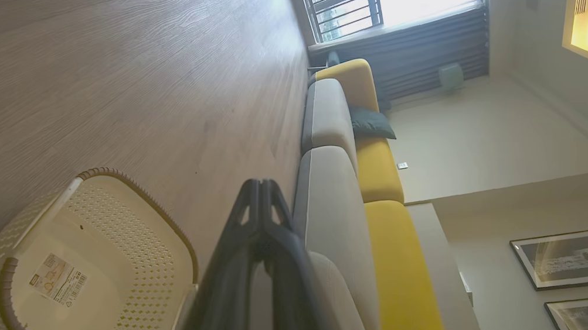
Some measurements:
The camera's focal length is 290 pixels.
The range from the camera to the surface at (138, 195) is 45 cm.
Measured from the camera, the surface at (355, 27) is 386 cm away.
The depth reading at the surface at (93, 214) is 46 cm.
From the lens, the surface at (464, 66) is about 363 cm away.
